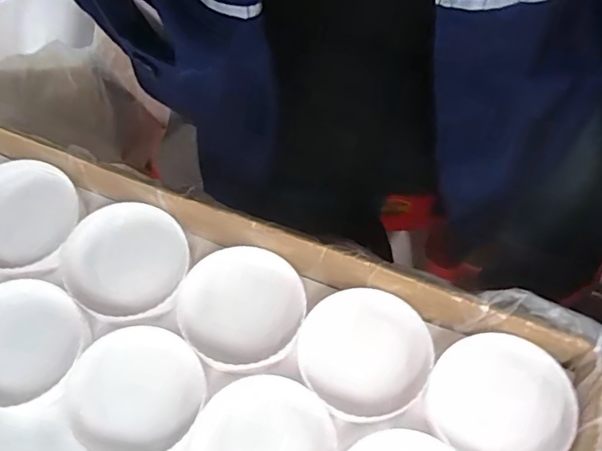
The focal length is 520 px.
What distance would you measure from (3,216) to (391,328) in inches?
10.22

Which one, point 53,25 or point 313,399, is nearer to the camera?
point 313,399

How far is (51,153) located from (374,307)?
231 millimetres

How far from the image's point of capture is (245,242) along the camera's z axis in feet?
1.090

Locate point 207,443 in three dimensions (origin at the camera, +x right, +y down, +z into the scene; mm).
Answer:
(-51, 120, 270)

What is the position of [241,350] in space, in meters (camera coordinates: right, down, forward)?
(-0.037, 0.079, 0.313)

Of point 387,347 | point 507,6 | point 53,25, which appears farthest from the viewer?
point 53,25

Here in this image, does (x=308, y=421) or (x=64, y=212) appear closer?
(x=308, y=421)

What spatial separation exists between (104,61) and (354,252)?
490 millimetres

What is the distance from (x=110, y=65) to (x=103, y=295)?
17.03 inches

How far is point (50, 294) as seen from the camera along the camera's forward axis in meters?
0.309

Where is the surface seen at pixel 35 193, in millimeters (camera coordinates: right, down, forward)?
(-175, -19, 343)

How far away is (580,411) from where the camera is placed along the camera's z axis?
0.895ft

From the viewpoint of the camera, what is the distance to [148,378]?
0.292 metres

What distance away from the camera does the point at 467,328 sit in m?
0.307

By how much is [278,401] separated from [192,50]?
189mm

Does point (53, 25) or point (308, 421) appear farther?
point (53, 25)

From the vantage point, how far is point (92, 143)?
71.0cm

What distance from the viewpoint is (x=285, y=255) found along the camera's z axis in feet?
1.069

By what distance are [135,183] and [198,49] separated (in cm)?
10.6

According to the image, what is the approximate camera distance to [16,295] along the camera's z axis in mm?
309

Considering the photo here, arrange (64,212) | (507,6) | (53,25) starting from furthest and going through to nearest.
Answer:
(53,25) → (64,212) → (507,6)

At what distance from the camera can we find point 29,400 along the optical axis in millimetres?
277
